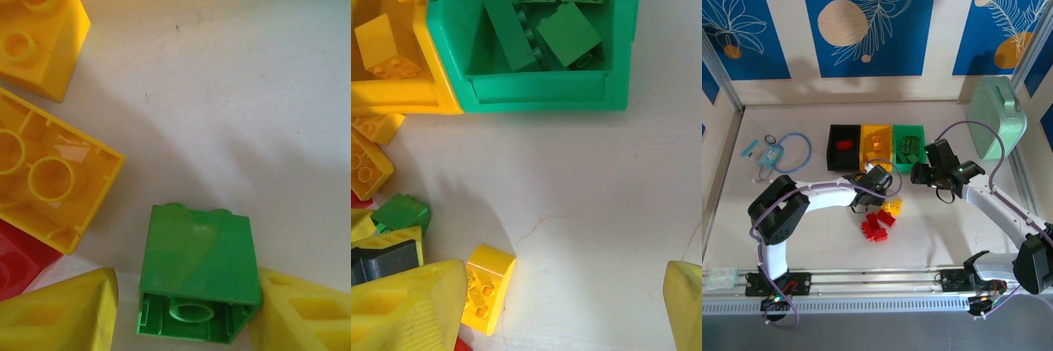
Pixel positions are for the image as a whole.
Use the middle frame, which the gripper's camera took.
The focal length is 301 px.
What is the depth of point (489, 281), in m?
0.219
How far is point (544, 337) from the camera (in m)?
0.226
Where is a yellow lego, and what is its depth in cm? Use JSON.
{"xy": [488, 286], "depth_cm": 21.5}
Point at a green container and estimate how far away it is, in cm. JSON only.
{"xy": [540, 92], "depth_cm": 20.4}
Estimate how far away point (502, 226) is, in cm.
24.0
